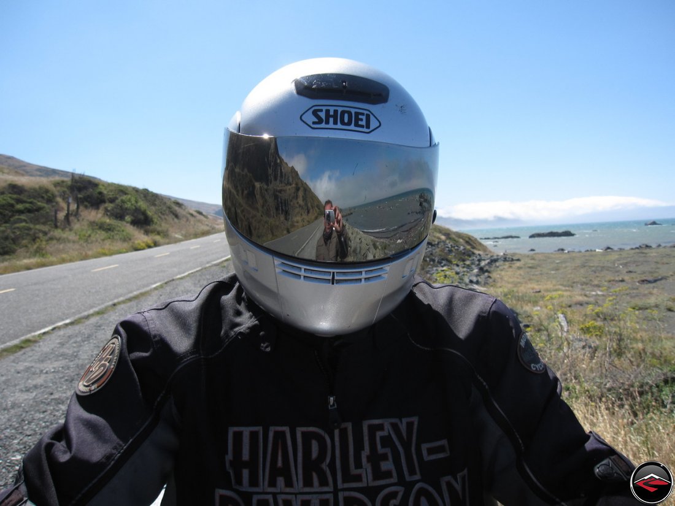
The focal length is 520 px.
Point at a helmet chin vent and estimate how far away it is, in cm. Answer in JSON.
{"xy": [331, 275], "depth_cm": 58.5}
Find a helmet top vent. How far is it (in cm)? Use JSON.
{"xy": [342, 88], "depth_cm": 61.7}
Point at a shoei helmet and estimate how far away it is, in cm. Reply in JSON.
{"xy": [324, 181], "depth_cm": 58.8}
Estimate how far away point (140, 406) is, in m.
0.517
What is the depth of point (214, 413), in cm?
54.4
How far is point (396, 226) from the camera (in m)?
0.621
